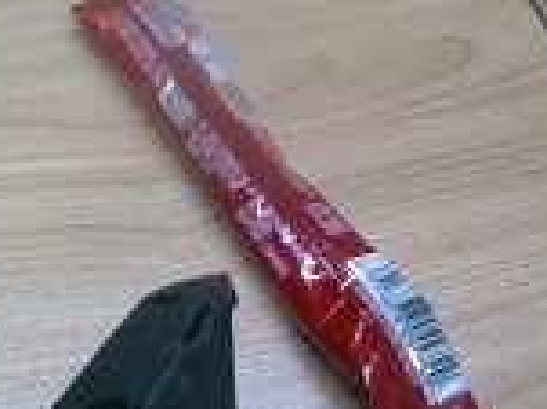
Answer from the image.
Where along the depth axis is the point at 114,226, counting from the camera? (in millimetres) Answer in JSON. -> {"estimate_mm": 178}
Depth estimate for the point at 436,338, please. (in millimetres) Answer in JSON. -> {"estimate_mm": 148}
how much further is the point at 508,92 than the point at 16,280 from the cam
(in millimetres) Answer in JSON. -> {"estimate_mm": 44}
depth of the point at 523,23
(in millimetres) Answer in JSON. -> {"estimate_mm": 231}
